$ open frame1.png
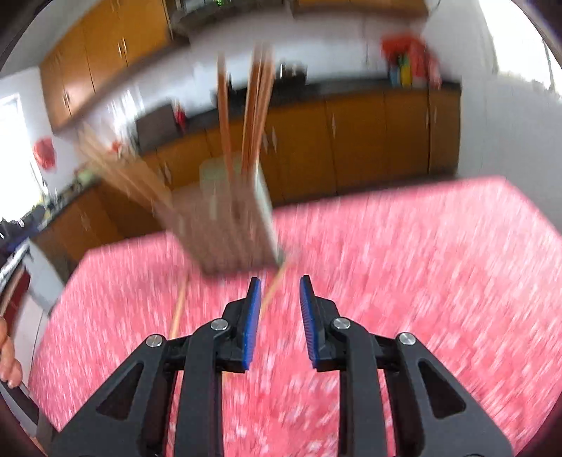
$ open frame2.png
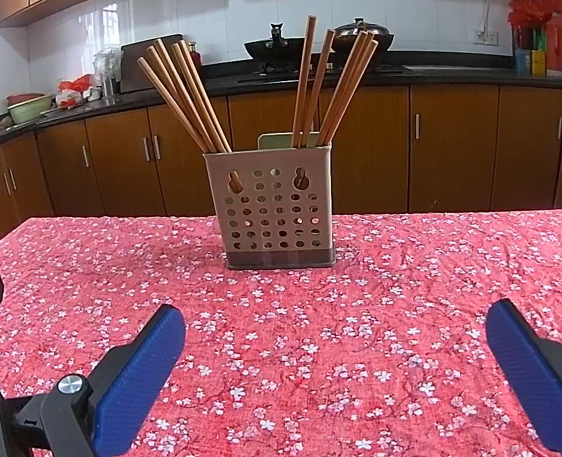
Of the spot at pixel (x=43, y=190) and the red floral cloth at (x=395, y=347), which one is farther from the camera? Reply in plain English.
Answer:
Farther: the spot at pixel (x=43, y=190)
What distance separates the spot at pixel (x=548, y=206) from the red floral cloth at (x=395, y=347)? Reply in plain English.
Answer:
Looks like 173.5 centimeters.
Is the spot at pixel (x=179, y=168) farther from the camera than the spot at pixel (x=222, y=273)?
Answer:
Yes.
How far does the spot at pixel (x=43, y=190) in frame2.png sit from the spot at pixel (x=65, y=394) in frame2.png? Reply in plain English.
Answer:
I get 208.2 centimeters.
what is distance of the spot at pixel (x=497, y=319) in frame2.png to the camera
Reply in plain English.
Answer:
Roughly 9.5 centimeters from the viewpoint.
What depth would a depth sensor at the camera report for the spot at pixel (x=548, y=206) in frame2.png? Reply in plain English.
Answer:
That's 147.3 centimeters.
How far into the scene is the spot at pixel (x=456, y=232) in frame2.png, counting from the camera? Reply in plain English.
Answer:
Looks like 45.2 centimeters.
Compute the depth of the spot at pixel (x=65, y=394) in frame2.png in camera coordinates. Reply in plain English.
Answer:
Maybe 7.0 centimeters.
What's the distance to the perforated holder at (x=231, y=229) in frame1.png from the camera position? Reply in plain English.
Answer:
That's 25.7 centimeters.
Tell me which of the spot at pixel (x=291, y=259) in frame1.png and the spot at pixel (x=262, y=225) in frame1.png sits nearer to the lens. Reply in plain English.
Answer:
That's the spot at pixel (x=262, y=225) in frame1.png.
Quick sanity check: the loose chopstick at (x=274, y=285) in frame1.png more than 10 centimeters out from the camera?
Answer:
Yes.
